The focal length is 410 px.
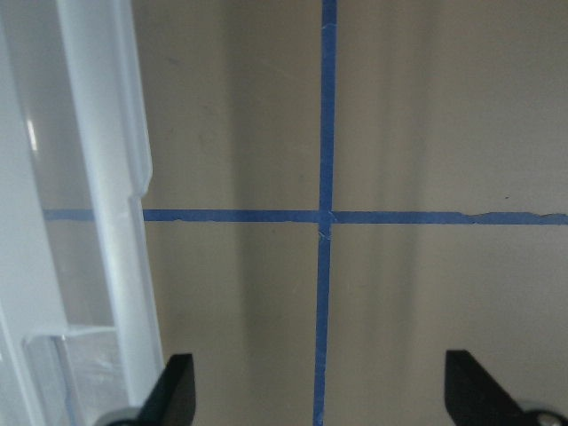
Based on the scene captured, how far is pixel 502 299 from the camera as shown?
0.338m

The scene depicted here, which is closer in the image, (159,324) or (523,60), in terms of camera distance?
(523,60)

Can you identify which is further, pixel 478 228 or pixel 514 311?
pixel 514 311

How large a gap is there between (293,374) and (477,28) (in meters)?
0.309

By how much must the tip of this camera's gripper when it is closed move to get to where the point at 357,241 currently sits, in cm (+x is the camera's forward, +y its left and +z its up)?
(16.6, -4.5, 3.5)

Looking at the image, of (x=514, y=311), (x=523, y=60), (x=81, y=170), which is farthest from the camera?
(x=514, y=311)

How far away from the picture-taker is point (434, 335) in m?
0.352

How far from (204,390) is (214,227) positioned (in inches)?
6.35

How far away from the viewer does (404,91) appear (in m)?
0.287

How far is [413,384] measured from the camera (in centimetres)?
37.0

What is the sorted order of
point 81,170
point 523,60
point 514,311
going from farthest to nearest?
point 514,311 > point 81,170 > point 523,60

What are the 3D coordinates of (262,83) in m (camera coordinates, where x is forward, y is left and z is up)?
(0.289, 0.016, 0.090)

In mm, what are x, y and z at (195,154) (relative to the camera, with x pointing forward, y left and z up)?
(307, 67, 43)

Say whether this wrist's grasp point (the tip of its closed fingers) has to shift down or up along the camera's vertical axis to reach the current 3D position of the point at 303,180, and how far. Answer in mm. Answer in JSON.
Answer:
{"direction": "up", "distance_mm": 82}

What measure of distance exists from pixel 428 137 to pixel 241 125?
0.441 feet

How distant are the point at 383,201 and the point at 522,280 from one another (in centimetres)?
13.4

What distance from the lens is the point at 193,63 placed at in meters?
0.286

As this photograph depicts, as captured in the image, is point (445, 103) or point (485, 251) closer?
point (445, 103)

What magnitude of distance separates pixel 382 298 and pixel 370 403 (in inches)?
4.34

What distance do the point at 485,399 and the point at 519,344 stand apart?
0.285m

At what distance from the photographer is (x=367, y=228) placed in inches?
12.67

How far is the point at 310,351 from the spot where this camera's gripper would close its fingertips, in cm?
21.1

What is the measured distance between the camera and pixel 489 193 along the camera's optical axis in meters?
0.309

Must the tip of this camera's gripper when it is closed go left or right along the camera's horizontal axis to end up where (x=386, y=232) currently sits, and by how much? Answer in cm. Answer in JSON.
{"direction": "right", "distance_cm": 6.7}

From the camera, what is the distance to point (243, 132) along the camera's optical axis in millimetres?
300

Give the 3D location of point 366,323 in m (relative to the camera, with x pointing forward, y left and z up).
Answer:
(0.350, -0.068, -0.094)

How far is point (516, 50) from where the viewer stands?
27.6 cm
